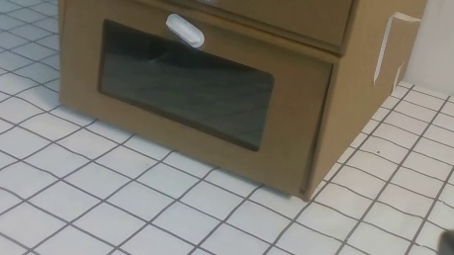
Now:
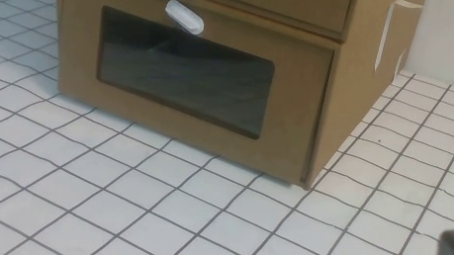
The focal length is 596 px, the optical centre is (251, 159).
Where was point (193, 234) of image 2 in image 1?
[193, 246]
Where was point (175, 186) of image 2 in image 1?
[175, 197]
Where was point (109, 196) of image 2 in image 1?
[109, 207]
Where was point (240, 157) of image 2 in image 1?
[240, 169]
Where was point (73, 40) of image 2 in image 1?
[75, 52]
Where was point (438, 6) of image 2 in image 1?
[437, 18]
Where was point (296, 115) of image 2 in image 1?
[295, 127]
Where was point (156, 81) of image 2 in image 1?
[157, 93]
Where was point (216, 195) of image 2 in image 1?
[216, 206]
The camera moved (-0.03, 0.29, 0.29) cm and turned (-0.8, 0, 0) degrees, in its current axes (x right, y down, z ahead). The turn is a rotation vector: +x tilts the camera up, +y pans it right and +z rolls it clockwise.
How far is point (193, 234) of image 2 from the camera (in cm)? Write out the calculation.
In image 1: (193, 246)
Lens distortion: small
With the camera's turn undone = (193, 246) rotated by (0.8, 0, 0) degrees = (193, 238)
Parallax in y = 238 − 234 = 4 px, too small to triangulate
Depth by eye ≈ 47.3 cm
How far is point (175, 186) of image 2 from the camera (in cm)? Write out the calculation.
In image 1: (175, 197)
Lens distortion: small
With the camera's turn undone = (175, 197) rotated by (0.8, 0, 0) degrees = (175, 189)
Parallax in y = 189 − 186 = 3 px, too small to triangulate
Depth by eye ≈ 52.4 cm
